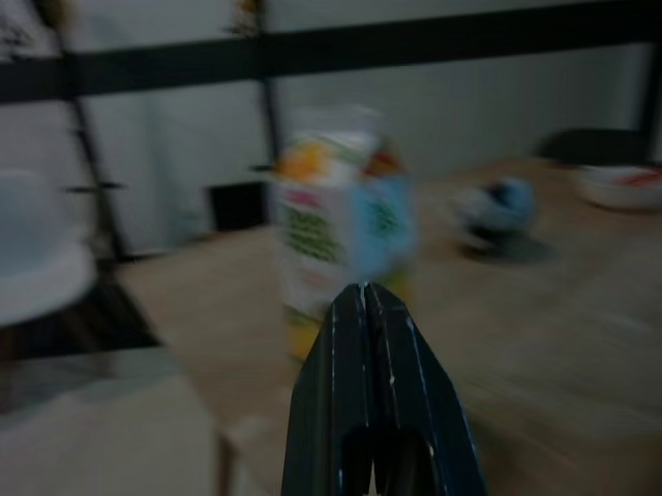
Question: What's the length of the vector from the surface at (306,270) to the surface at (366,227)? Roughly is fine.
Answer: 2 inches

Question: What's the length of the vector from the surface at (536,388) to the blurred carton @ (341,228)? Roughly is fine.
Answer: 8 inches

Question: What's the length of the vector from the surface at (500,225) to the surface at (336,380)? Roughly is fine.
Answer: 21 inches

Question: What's the length of the vector from the surface at (350,250) to the surface at (511,343)? Roughly is fine.
Answer: 8 inches

Question: From the camera's point of view, how much farther is the blurred carton @ (341,228) than the surface at (336,380)? Roughly is fine.
Answer: 7 inches

Question: As seen in the photo, which lies farther from the camera: the surface at (536,388) or the surface at (366,227)?
Answer: the surface at (536,388)

Question: How far away does the surface at (511,343) sit from the point where this was shot? Roughly is fine.
Answer: 14 inches

Question: What depth would a depth sensor at the camera report for the surface at (500,225)? Roughly is fine.
Answer: 21 inches

